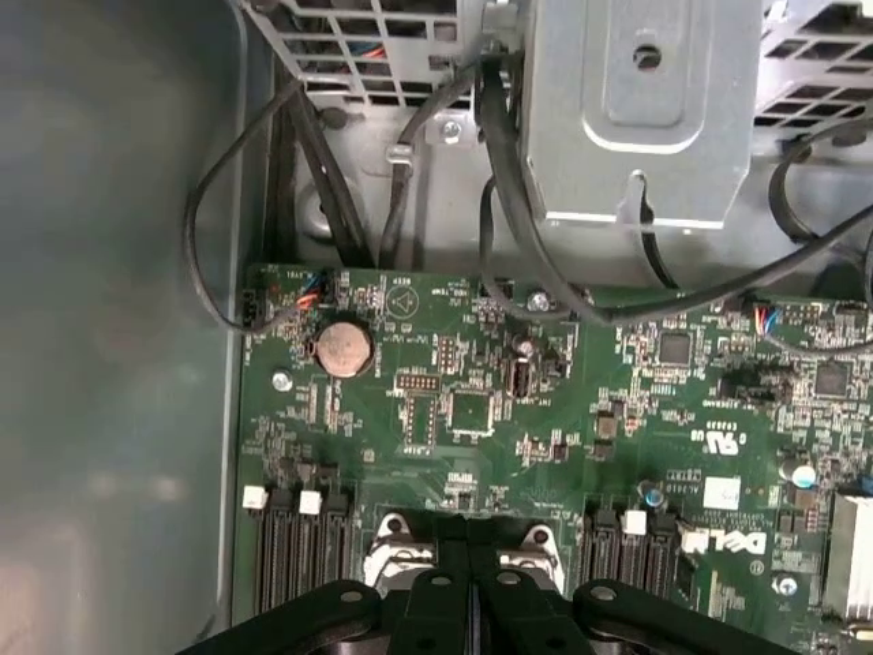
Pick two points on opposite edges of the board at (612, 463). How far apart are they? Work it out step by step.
Actual span ≈ 23.9 cm
Opposite edges: (239, 442), (857, 477)
Span in the image = √((857 − 239)² + (477 − 442)²) = 619 px
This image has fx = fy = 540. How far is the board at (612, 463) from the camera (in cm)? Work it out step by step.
Depth = focal length × actual span ÷ span in the image = 540 × 23.9 ÷ 619 = 20.8 cm
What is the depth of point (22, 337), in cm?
10.6
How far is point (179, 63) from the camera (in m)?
0.16
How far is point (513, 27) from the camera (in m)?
0.14
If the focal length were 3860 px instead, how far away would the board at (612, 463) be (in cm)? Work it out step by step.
Depth = focal length × actual span ÷ span in the image = 3860 × 23.9 ÷ 619 = 149.0 cm
